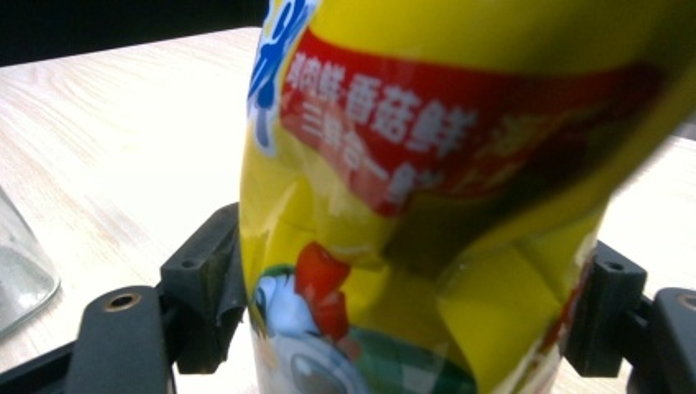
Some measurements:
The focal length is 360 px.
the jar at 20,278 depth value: 16 centimeters.
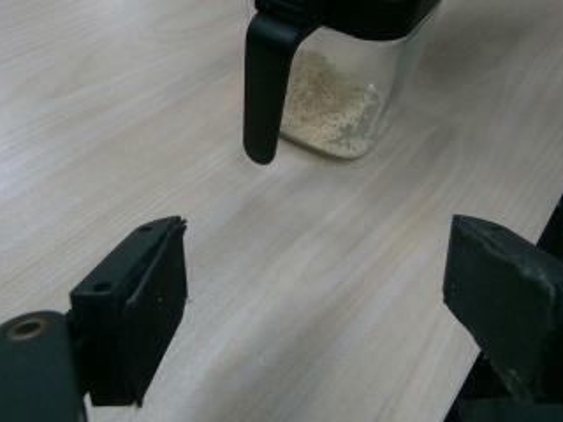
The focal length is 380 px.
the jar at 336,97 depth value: 17 centimeters.
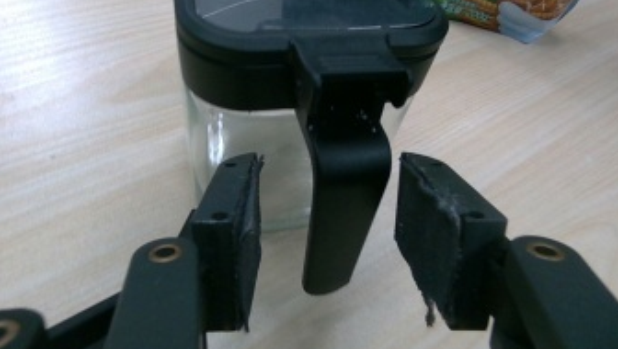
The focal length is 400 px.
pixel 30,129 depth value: 17 centimeters.
